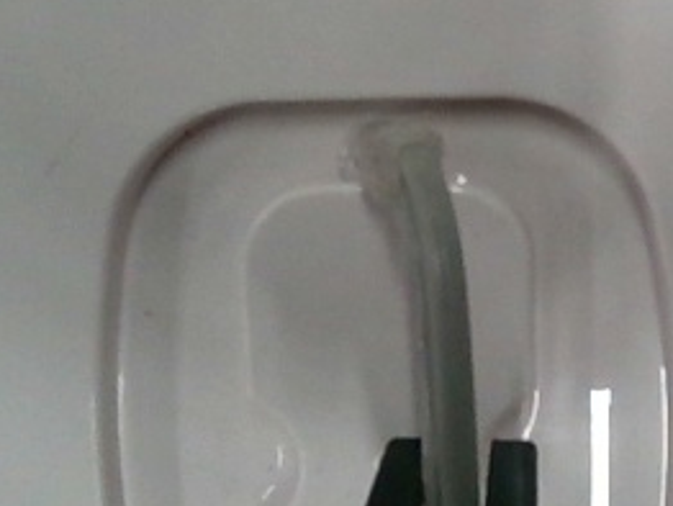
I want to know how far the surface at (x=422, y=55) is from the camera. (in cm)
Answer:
16.3
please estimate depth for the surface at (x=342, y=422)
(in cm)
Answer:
17.7
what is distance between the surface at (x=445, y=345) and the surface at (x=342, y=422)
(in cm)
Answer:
3.4
